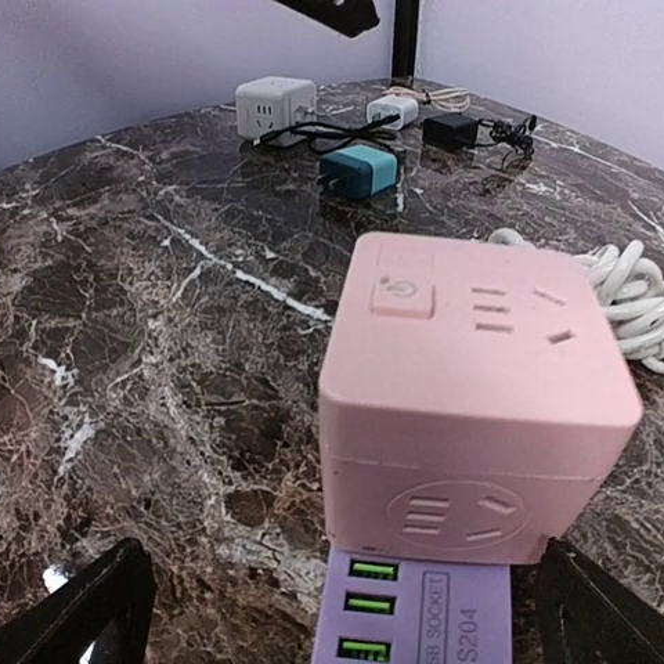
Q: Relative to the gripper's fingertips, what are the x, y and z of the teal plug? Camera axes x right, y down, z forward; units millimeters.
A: (7, -164, 224)
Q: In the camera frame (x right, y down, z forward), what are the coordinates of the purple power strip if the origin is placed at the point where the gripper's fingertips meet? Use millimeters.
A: (25, 17, 6)
